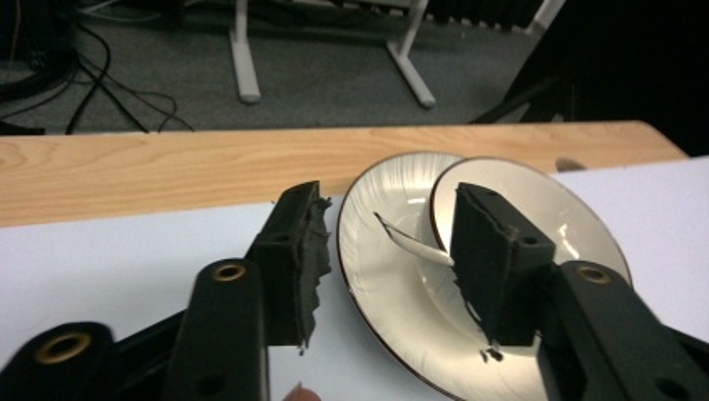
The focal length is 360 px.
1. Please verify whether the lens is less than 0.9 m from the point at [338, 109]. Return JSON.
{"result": false}
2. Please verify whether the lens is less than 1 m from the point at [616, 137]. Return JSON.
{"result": true}
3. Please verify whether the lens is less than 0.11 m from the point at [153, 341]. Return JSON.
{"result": true}
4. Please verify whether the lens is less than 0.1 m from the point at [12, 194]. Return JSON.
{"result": false}
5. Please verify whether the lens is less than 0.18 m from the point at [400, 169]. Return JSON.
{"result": false}
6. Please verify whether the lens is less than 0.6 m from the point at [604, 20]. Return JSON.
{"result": false}
